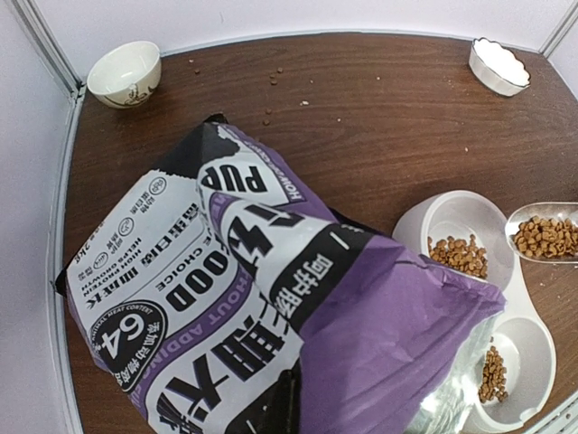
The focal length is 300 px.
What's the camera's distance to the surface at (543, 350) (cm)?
roughly 26.2 centimetres
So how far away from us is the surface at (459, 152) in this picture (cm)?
roughly 39.8 centimetres
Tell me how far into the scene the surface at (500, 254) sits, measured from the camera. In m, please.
roughly 0.310 metres
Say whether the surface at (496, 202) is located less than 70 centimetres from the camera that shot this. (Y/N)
Y
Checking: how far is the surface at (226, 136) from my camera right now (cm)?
roughly 21.0 centimetres
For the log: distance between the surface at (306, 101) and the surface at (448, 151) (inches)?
roughly 8.6 inches
